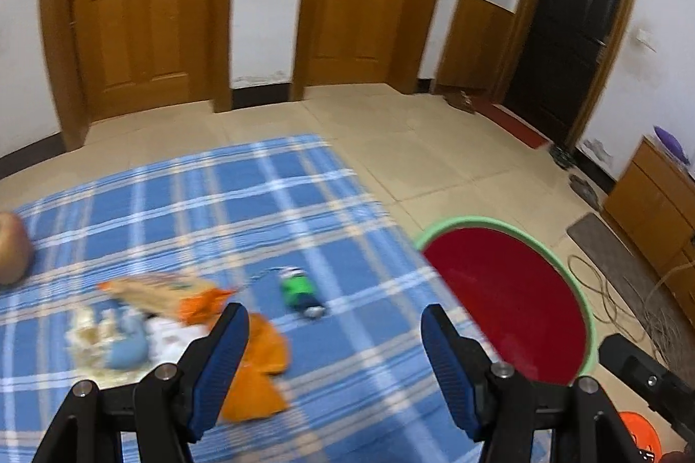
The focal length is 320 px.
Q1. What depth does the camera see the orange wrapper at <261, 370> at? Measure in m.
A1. Around 0.172m.

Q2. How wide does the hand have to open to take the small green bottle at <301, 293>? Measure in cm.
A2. Looks like 2.4cm.

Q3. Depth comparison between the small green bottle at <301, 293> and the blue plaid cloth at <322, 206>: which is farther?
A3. Farther: the blue plaid cloth

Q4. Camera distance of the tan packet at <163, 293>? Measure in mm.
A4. Approximately 171mm.

